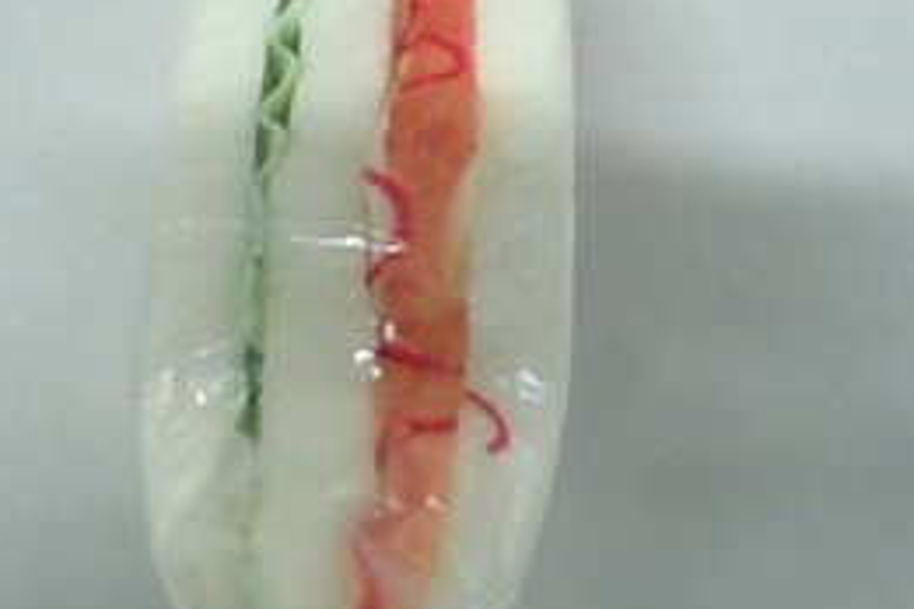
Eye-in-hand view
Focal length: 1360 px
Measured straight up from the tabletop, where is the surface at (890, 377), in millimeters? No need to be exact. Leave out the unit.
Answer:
0
